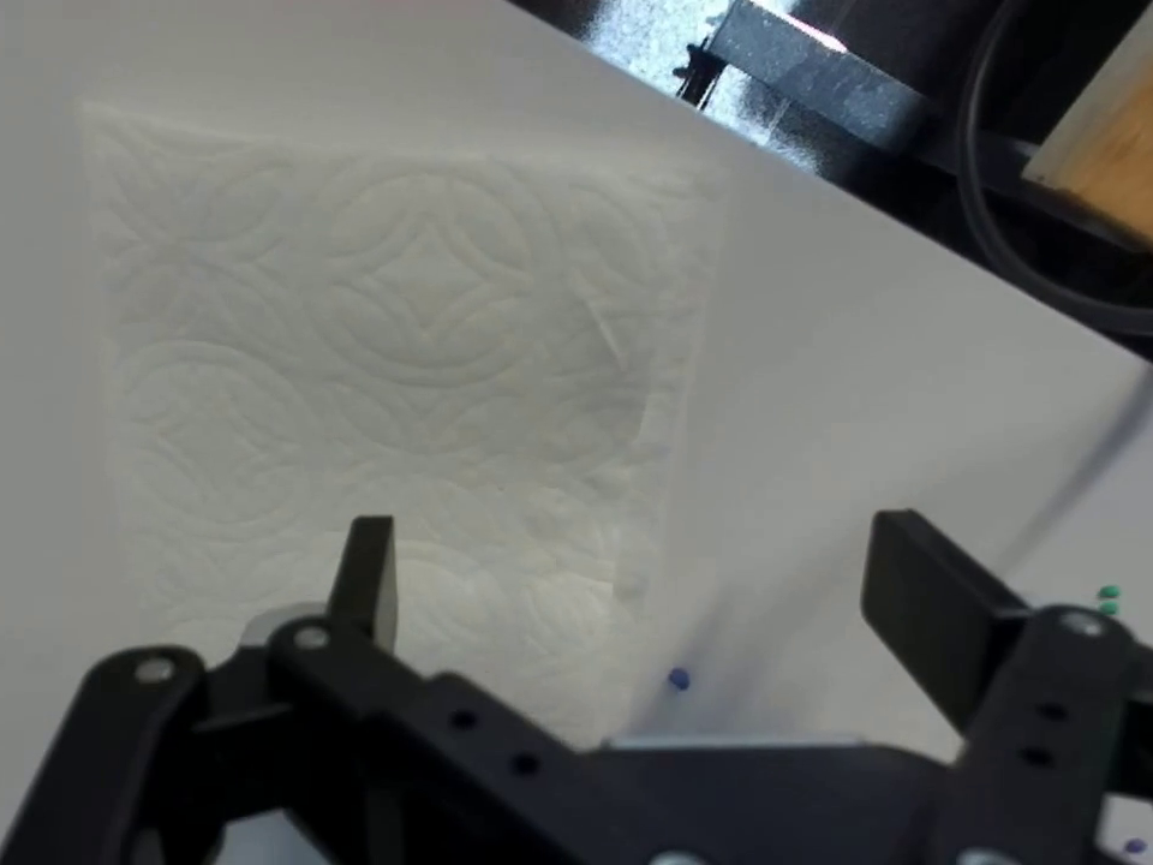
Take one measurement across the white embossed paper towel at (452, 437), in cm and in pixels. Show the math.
Actual size ≈ 14.6 cm
Edge pixels: (109, 396), (665, 463)
Apparent size = √((665 − 109)² + (463 − 396)²) = 560 px
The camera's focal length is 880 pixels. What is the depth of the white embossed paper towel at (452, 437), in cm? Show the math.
Depth = focal length × actual size / apparent size = 880 × 14.6 / 560 = 22.9 cm
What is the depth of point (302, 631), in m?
0.115
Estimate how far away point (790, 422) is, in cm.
21.9
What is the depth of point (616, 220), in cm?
20.3
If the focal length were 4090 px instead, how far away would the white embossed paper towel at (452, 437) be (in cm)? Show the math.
Depth = focal length × actual size / apparent size = 4090 × 14.6 / 560 = 106.6 cm
